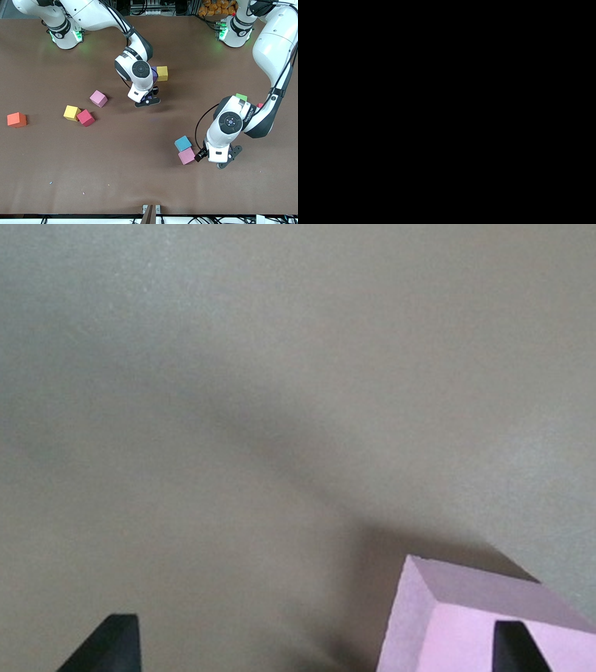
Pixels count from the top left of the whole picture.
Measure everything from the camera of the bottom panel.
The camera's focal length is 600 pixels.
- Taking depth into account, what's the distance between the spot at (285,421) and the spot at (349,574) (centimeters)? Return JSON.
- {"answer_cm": 7}
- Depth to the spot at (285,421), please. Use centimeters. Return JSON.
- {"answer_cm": 26}
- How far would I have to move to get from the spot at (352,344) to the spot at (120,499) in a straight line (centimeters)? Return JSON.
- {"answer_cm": 12}
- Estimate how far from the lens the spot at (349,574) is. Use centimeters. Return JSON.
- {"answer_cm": 26}
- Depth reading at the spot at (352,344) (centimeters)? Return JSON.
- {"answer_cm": 25}
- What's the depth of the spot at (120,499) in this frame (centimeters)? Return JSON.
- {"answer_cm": 26}
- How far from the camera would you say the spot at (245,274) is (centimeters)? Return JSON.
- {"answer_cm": 25}
